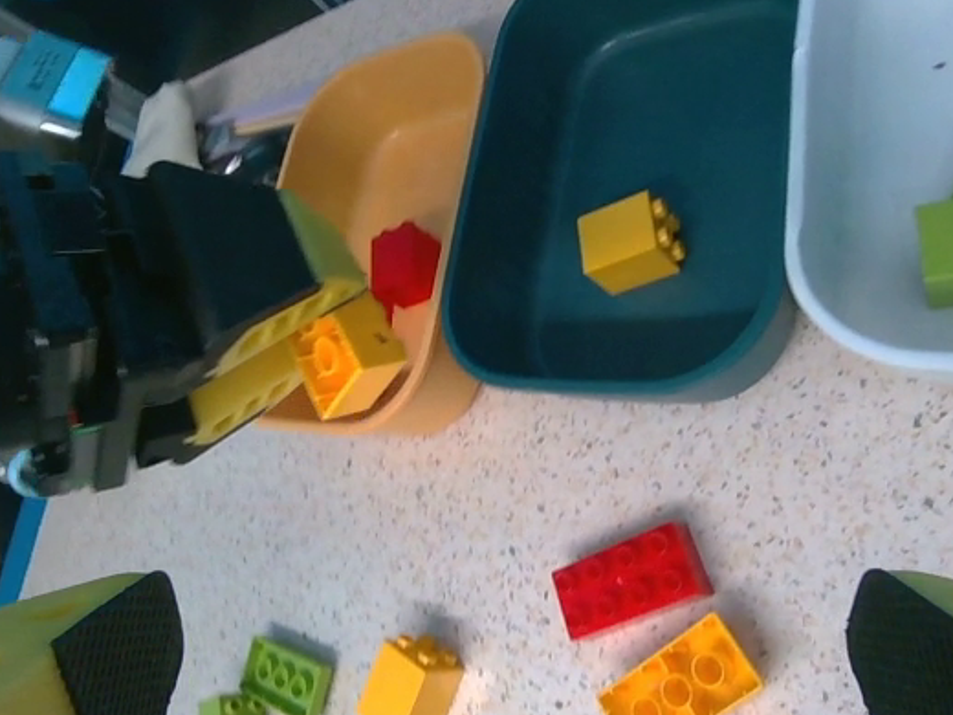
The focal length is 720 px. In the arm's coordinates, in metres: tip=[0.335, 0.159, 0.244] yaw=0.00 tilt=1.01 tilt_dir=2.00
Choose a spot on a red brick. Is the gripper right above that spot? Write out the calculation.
Red brick: pixel (404, 263)
Where the gripper would land: (851, 638)
Offset right in the image ≈ -0.201 m
Offset up in the image ≈ 0.211 m
Image right, in the arm's axes = (cos(yaw), sin(yaw)) = (cos(0.00), sin(0.00)) = (1.000, 0.000)
Image up, in the arm's axes = (-sin(yaw), cos(yaw)) = (0.000, 1.000)
Move = offset right * image right + offset up * image up = -0.201 * (1.000, 0.000) + 0.211 * (0.000, 1.000) = (-0.201, 0.211) m
Goal = tip + move = (0.335, 0.159) + (-0.201, 0.211) = (0.134, 0.370) m
Length of the move = sqrt((-0.201)^2 + 0.211^2) = 0.291 m
Lined up (within 0.02 m)? 0.291 >= 0.02, so no
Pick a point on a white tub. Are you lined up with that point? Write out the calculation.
White tub: pixel (904, 61)
Where the gripper would land: (851, 638)
Offset right in the image ≈ 0.070 m
Offset up in the image ≈ 0.240 m
Image right, in the arm's axes = (cos(yaw), sin(yaw)) = (cos(0.00), sin(0.00)) = (1.000, 0.000)
Image up, in the arm's axes = (-sin(yaw), cos(yaw)) = (0.000, 1.000)
Move = offset right * image right + offset up * image up = 0.070 * (1.000, 0.000) + 0.240 * (0.000, 1.000) = (0.070, 0.240) m
Goal = tip + move = (0.335, 0.159) + (0.070, 0.240) = (0.405, 0.399) m
Length of the move = sqrt(0.070^2 + 0.240^2) = 0.250 m
Lined up (within 0.02 m)? 0.250 >= 0.02, so no
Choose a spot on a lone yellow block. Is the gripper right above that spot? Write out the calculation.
Lone yellow block: pixel (629, 242)
Where the gripper would land: (851, 638)
Offset right in the image ≈ -0.059 m
Offset up in the image ≈ 0.176 m
Image right, in the arm's axes = (cos(yaw), sin(yaw)) = (cos(0.00), sin(0.00)) = (1.000, 0.000)
Image up, in the arm's axes = (-sin(yaw), cos(yaw)) = (0.000, 1.000)
Move = offset right * image right + offset up * image up = -0.059 * (1.000, 0.000) + 0.176 * (0.000, 1.000) = (-0.059, 0.176) m
Goal = tip + move = (0.335, 0.159) + (-0.059, 0.176) = (0.276, 0.335) m
Length of the move = sqrt((-0.059)^2 + 0.176^2) = 0.186 m
Lined up (within 0.02 m)? 0.186 >= 0.02, so no
